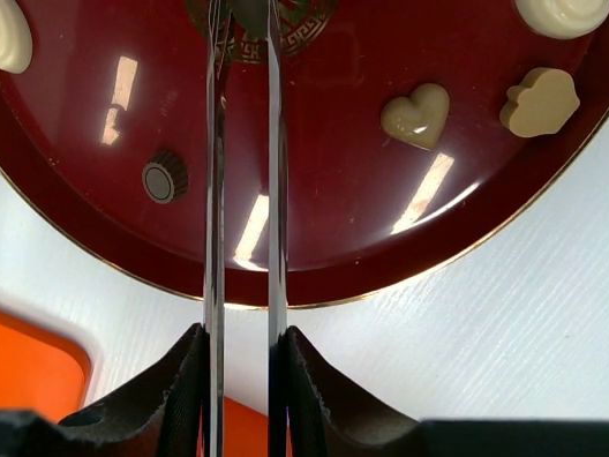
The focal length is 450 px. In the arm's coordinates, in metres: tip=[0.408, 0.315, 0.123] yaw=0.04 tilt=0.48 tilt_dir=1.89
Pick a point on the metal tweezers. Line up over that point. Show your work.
Metal tweezers: pixel (222, 25)
Spot straight below the gripper: (274, 238)
Offset right in the image ~ -0.025 m
Offset up in the image ~ 0.097 m
Image right, in the arm's axes = (cos(yaw), sin(yaw)) = (cos(0.04), sin(0.04)) = (0.999, 0.040)
Image up, in the arm's axes = (-sin(yaw), cos(yaw)) = (-0.040, 0.999)
Move = offset right * image right + offset up * image up = -0.025 * (0.999, 0.040) + 0.097 * (-0.040, 0.999) = (-0.029, 0.096) m
Goal = tip + move = (0.408, 0.315) + (-0.029, 0.096) = (0.379, 0.411) m
Distance to move = sqrt((-0.029)**2 + 0.096**2) = 0.100 m
Lined up already (within 0.02 m)? 0.100 >= 0.02, so no
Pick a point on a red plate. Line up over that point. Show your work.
Red plate: pixel (108, 95)
Spot straight below the gripper: (274, 238)
Offset right in the image ~ -0.082 m
Offset up in the image ~ 0.068 m
Image right, in the arm's axes = (cos(yaw), sin(yaw)) = (cos(0.04), sin(0.04)) = (0.999, 0.040)
Image up, in the arm's axes = (-sin(yaw), cos(yaw)) = (-0.040, 0.999)
Move = offset right * image right + offset up * image up = -0.082 * (0.999, 0.040) + 0.068 * (-0.040, 0.999) = (-0.085, 0.065) m
Goal = tip + move = (0.408, 0.315) + (-0.085, 0.065) = (0.323, 0.380) m
Distance to move = sqrt((-0.085)**2 + 0.065**2) = 0.107 m
Lined up already (within 0.02 m)? 0.107 >= 0.02, so no
